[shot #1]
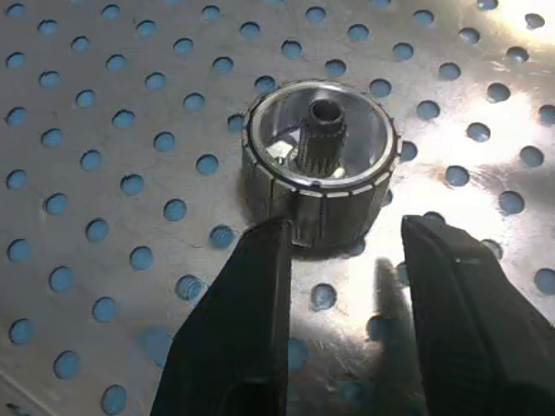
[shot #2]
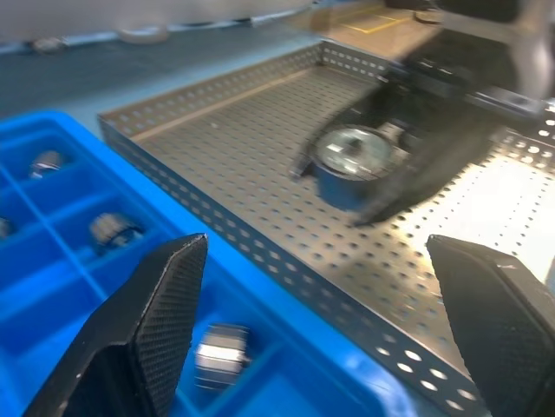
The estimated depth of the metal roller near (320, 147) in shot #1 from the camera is 0.10 meters.
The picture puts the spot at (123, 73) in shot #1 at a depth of 0.15 meters.
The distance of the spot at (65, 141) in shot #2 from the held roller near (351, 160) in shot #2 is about 0.28 meters.
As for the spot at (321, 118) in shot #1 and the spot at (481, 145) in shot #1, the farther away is the spot at (481, 145) in shot #1.
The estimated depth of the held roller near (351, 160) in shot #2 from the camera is 0.16 meters.
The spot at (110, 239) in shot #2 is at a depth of 0.24 meters.
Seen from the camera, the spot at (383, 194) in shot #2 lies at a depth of 0.15 meters.
